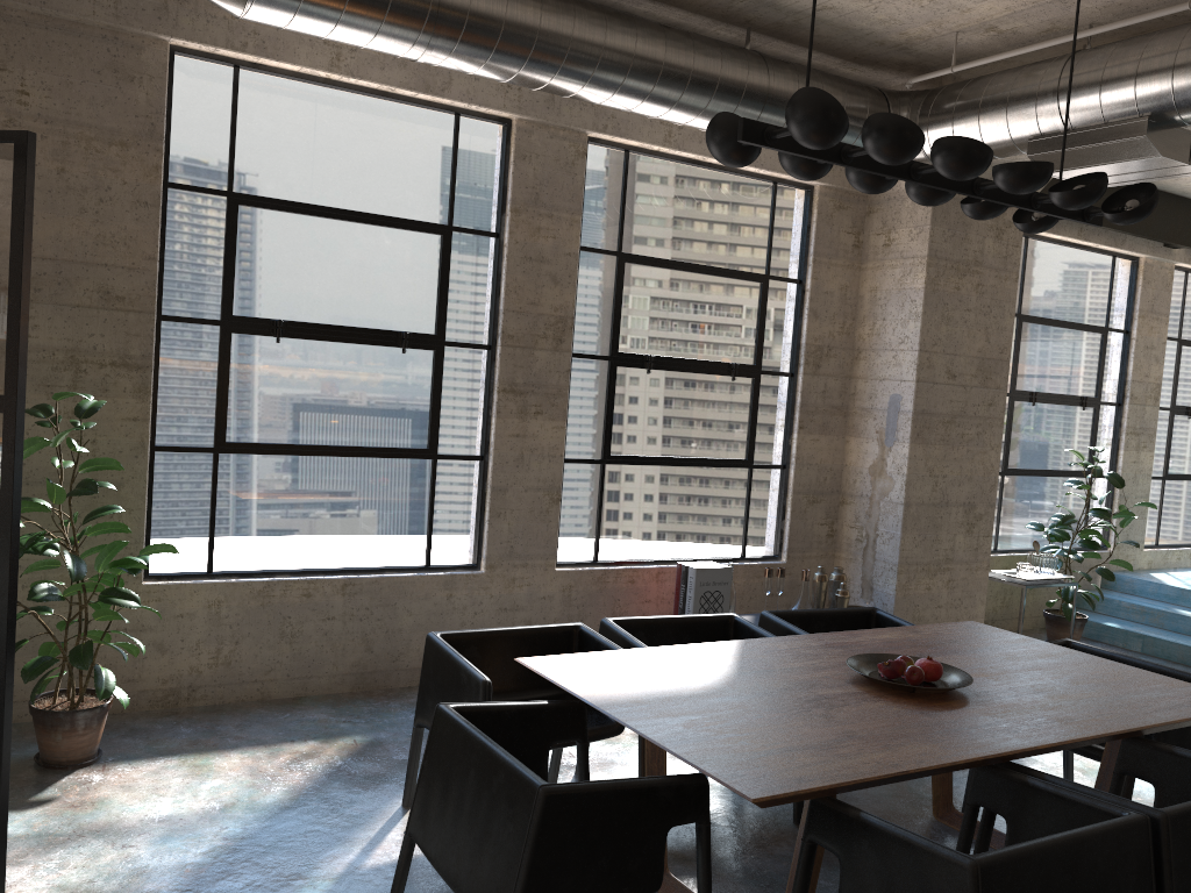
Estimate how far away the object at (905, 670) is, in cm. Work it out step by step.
Endpoints: (878, 670), (942, 671)
Actual span ≈ 23.2 cm
Span in pixels = √((942 - 878)² + (671 - 670)²) = 64 px
Focal length ≈ 1030 px
Depth = focal length × actual span / span in pixels = 1030 × 23.2 / 64 = 373.4 cm
